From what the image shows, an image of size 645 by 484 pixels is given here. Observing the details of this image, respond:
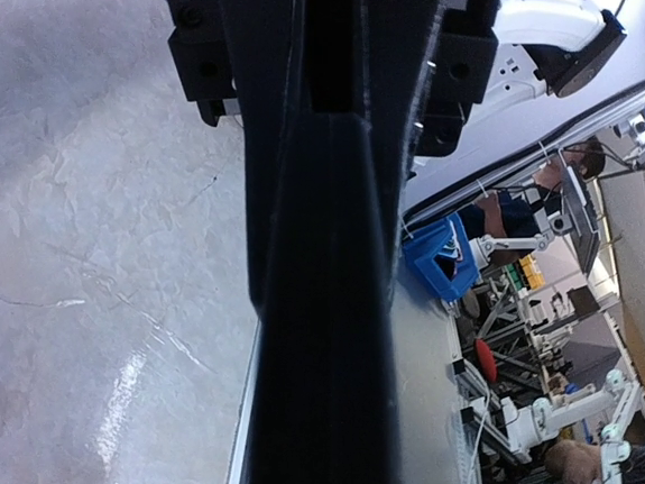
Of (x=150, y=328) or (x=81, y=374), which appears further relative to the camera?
(x=150, y=328)

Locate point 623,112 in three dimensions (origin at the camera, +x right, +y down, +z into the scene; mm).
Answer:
(585, -251, 588)

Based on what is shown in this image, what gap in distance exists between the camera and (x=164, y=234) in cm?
30.2

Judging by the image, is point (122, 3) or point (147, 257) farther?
point (122, 3)

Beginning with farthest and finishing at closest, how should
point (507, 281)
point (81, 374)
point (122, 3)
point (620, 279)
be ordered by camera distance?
1. point (620, 279)
2. point (507, 281)
3. point (122, 3)
4. point (81, 374)

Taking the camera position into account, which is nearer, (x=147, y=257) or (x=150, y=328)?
(x=150, y=328)

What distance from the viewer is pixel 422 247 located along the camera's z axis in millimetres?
776

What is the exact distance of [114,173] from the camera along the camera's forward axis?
0.926 ft

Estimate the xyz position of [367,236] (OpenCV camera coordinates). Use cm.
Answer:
(0.7, -0.1, 6.2)

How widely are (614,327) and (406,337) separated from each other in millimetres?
3368

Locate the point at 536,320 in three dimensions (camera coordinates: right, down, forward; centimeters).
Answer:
(203.5, 74.0, 334.2)

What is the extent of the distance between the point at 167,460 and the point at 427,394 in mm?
470

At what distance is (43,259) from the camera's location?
0.660 ft

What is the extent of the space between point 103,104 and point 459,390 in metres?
0.76

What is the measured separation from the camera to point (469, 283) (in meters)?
0.81

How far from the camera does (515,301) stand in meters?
3.54

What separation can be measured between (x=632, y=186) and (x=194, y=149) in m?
4.89

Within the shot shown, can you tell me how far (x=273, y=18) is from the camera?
0.08m

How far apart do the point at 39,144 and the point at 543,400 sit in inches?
40.33

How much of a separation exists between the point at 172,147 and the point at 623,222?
5.33 metres

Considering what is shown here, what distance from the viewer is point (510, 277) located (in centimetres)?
365.1

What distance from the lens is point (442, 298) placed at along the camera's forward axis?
2.721 feet

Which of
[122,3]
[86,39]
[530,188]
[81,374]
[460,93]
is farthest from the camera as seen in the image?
[530,188]
